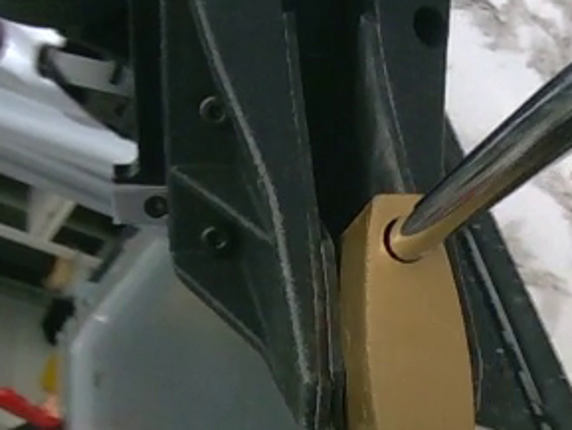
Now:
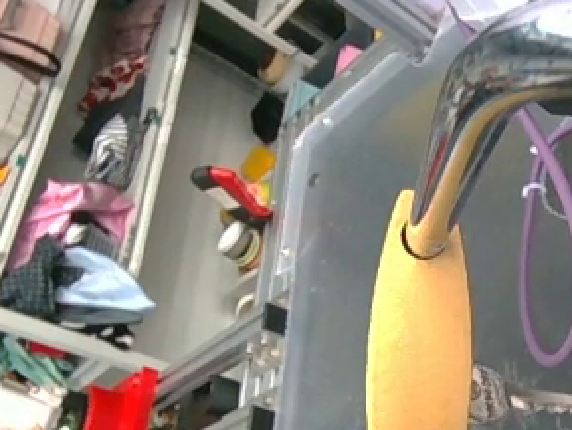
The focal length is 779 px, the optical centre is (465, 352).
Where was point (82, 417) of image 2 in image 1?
out of view
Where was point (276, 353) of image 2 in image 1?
out of view
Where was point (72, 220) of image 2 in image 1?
out of view
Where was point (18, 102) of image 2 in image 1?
out of view
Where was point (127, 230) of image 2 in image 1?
out of view
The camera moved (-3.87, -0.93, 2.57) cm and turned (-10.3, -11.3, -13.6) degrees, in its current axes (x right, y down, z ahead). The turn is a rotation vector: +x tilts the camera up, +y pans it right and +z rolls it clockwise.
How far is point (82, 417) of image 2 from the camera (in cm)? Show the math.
Same point in image 1: out of view, so can't triangulate
Estimated depth ≈ 94.8 cm
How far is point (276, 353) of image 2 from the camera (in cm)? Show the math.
Same point in image 1: out of view, so can't triangulate
Estimated depth ≈ 81.6 cm
